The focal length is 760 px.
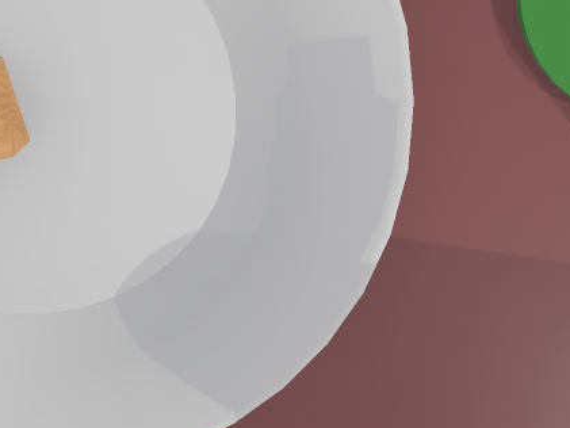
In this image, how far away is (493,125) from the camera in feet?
0.780

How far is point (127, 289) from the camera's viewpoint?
0.813ft

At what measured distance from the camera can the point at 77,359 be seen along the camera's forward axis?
250 millimetres

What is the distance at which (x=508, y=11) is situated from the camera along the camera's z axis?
0.225 meters

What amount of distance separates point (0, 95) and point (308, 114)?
8.6 centimetres

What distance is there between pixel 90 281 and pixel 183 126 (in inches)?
2.36

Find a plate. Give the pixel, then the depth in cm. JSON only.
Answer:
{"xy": [130, 186], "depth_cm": 23.5}

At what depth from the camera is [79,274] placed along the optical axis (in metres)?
0.245

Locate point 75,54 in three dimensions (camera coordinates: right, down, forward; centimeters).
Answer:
(-6.1, -4.6, 21.9)

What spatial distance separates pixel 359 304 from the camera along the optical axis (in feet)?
0.849

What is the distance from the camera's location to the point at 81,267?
0.244 m

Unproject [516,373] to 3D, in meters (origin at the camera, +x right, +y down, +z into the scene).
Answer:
(0.083, 0.057, 0.272)

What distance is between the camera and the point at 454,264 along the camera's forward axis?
0.837 ft
